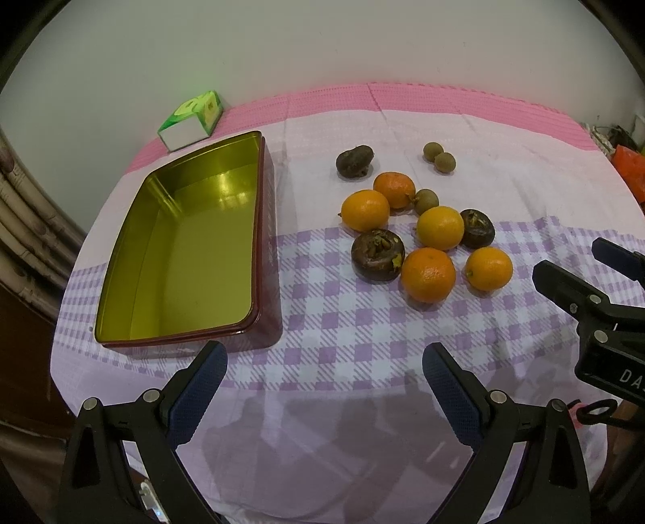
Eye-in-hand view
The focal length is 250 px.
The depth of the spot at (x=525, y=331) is 15.0 centimetres.
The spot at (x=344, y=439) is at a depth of 13.8 centimetres.
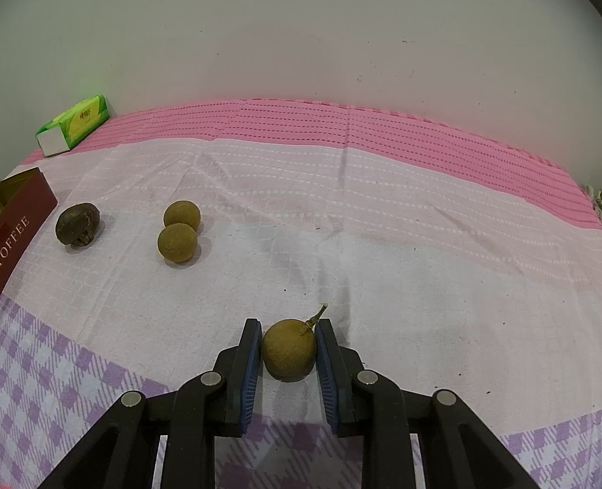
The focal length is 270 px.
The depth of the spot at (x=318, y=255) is 16.0 centimetres.
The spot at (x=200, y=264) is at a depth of 15.2 centimetres.
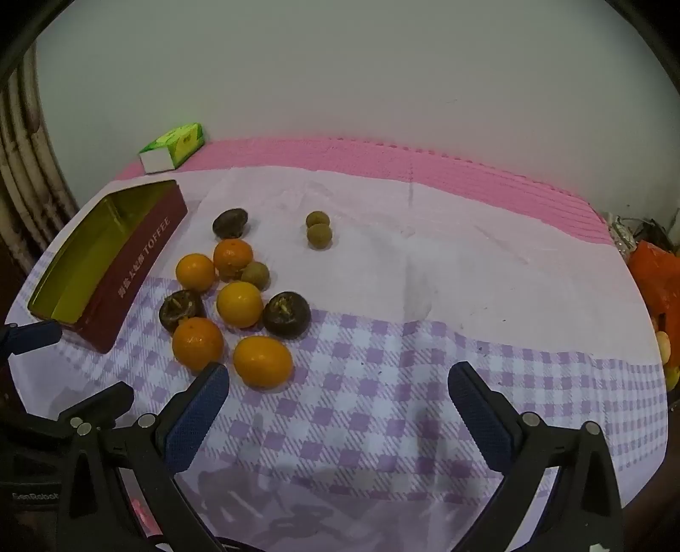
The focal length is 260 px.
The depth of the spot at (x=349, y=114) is 43.6 centimetres.
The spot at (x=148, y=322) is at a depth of 19.2 centimetres.
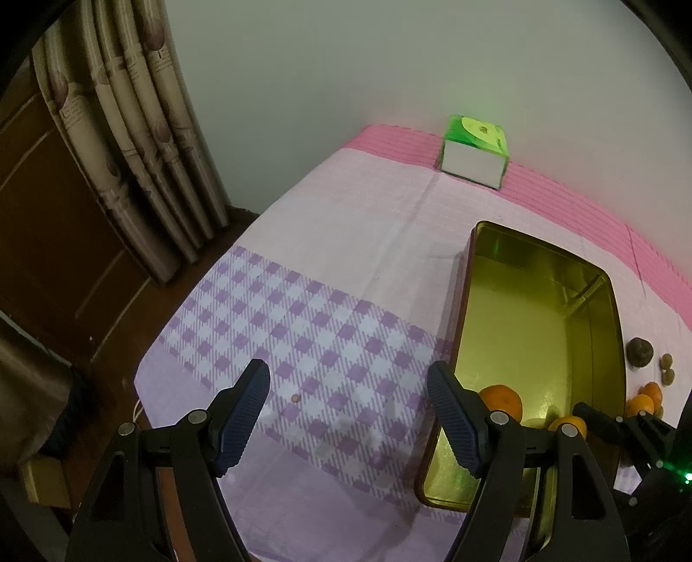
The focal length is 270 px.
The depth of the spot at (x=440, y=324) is 21.7 centimetres.
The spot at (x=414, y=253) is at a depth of 26.1 centimetres.
